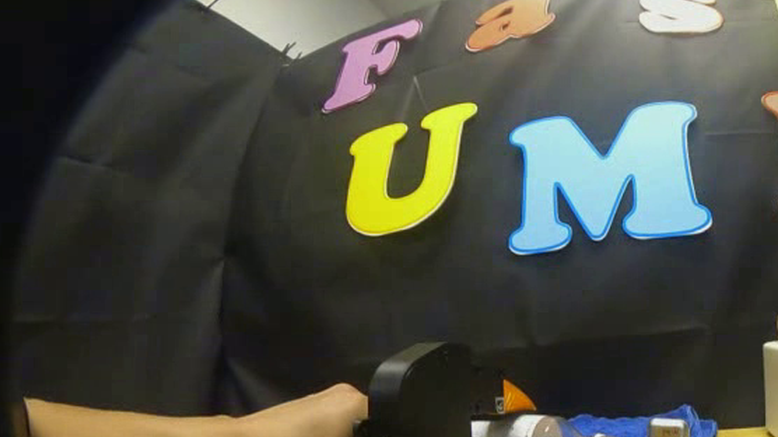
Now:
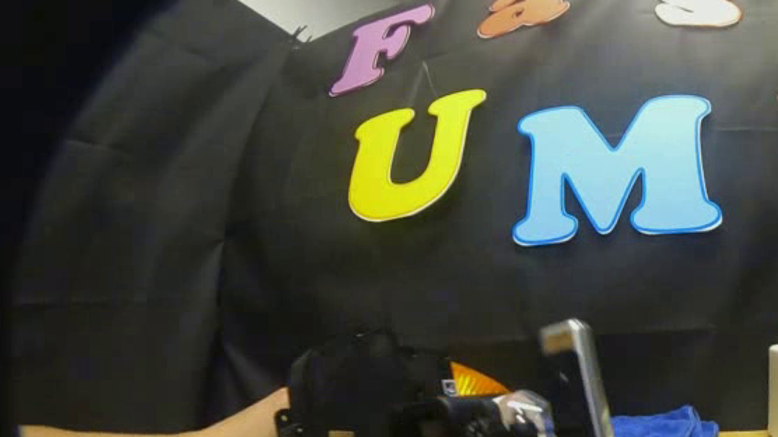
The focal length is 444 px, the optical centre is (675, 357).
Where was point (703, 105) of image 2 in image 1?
[689, 111]
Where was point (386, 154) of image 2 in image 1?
[382, 169]
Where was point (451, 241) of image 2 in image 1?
[448, 252]
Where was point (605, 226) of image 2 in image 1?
[598, 232]
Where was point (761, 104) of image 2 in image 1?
[746, 107]
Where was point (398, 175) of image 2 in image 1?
[393, 189]
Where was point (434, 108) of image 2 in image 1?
[426, 122]
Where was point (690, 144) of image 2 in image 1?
[678, 150]
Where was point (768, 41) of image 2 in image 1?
[751, 45]
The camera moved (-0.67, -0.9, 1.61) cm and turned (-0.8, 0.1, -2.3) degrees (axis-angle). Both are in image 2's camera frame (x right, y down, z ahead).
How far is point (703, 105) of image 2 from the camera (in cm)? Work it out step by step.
Same point in image 1: (689, 111)
Lens distortion: too large to triangulate
Depth ≈ 70.2 cm
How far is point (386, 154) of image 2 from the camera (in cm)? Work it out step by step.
Same point in image 1: (382, 169)
Lens distortion: too large to triangulate
Depth ≈ 66.7 cm
